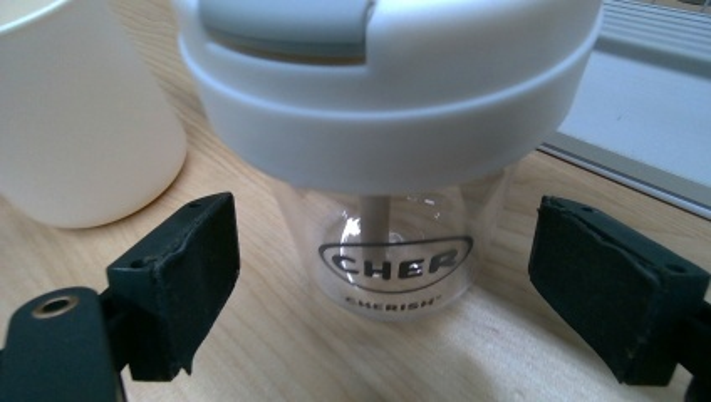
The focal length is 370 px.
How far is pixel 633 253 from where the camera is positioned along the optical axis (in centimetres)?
6.6

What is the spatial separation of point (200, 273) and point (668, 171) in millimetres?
177

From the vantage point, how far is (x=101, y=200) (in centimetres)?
16.4

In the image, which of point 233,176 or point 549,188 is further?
point 233,176

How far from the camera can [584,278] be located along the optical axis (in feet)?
0.245

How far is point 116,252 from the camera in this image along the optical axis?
0.168 metres

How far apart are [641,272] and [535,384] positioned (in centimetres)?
7.4

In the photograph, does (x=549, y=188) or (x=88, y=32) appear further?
(x=549, y=188)

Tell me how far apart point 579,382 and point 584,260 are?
0.069 m

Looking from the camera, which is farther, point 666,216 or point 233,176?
point 233,176

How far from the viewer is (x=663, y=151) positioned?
154 mm

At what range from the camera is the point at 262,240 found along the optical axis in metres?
0.164

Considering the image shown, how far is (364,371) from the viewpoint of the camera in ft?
0.413

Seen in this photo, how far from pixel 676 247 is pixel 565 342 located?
0.065 metres

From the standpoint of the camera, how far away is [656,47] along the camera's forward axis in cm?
20.1

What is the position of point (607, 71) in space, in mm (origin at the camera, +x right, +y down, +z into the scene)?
(135, -69, 193)

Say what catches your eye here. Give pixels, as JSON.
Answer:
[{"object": "clear cylindrical jar", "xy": [394, 252]}]

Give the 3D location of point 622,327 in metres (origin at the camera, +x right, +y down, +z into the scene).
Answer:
(0.050, 0.024, 0.067)
